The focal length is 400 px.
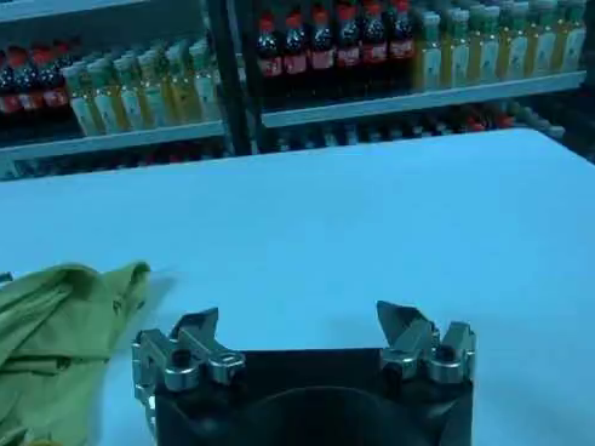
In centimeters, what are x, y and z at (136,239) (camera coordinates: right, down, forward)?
(-19.9, 2.0, 49.0)

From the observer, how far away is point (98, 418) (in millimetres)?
258

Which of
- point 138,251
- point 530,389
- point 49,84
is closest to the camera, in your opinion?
point 530,389

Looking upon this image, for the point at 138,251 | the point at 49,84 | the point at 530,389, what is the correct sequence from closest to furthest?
1. the point at 530,389
2. the point at 138,251
3. the point at 49,84

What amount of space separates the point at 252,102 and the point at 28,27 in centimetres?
83.2

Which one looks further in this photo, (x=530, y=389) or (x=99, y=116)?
(x=99, y=116)

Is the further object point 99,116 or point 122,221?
point 99,116

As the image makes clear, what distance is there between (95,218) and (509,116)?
1.07 m

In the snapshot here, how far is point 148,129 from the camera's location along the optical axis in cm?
112.4

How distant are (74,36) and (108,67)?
319 mm

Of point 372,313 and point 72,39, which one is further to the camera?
point 72,39

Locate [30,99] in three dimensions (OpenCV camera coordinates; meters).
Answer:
(-0.737, -0.339, 1.093)

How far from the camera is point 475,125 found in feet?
3.56

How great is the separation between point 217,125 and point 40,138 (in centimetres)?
51.7

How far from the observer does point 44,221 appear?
54.1 cm

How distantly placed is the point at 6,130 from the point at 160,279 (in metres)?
1.06

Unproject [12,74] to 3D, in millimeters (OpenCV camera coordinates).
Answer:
(-778, -405, 1080)

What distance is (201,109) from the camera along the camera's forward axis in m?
1.10

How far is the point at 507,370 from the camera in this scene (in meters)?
0.30

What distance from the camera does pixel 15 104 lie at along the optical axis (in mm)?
1099

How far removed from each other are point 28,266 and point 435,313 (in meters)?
0.44

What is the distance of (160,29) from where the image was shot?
4.151ft

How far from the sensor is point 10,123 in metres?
1.13
